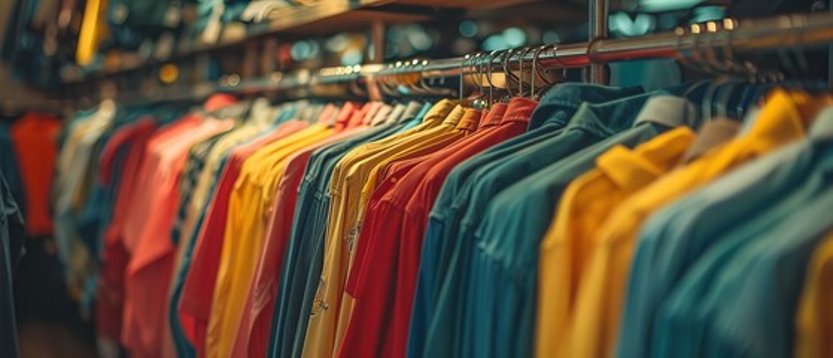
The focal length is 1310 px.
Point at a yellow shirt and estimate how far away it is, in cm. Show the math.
Pixel: (370, 187)
Opposite edges: (334, 348), (468, 109)
Span in pixels = √((468 − 334)² + (348 − 109)²) = 274 px
Real span ≈ 48.6 cm
Depth = focal length × real span / span in pixels = 1310 × 48.6 / 274 = 232.4 cm
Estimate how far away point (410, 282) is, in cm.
209.9
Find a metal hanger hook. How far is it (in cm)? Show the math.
Pixel: (537, 67)
Opposite edges: (529, 96), (544, 45)
Span in pixels = √((544 − 529)² + (96 − 45)²) = 53 px
Real span ≈ 9.1 cm
Depth = focal length × real span / span in pixels = 1310 × 9.1 / 53 = 224.9 cm
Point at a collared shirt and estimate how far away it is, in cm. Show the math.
Pixel: (115, 225)
Opposite edges: (105, 336), (139, 121)
Span in pixels = √((139 − 105)² + (336 − 121)²) = 218 px
Real span ≈ 63.6 cm
Depth = focal length × real span / span in pixels = 1310 × 63.6 / 218 = 382.2 cm
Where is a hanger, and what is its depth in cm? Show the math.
Pixel: (507, 75)
Opposite edges: (505, 102), (507, 49)
Span in pixels = √((507 − 505)² + (102 − 49)²) = 53 px
Real span ≈ 9.3 cm
Depth = focal length × real span / span in pixels = 1310 × 9.3 / 53 = 229.9 cm
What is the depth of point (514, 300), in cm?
182.5
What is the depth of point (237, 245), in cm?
269.5
